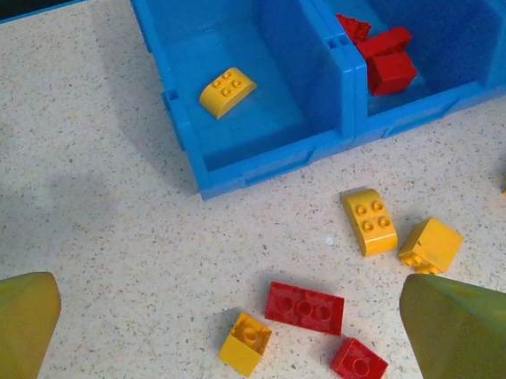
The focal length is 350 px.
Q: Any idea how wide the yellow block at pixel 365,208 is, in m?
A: approximately 0.035m
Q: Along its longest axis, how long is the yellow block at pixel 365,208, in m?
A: approximately 0.059m
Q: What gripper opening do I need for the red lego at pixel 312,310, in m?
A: approximately 0.031m
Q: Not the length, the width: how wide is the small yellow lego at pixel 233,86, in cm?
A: approximately 3.7cm
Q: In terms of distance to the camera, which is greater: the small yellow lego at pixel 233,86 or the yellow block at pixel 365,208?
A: the small yellow lego
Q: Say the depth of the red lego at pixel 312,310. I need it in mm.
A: approximately 293mm
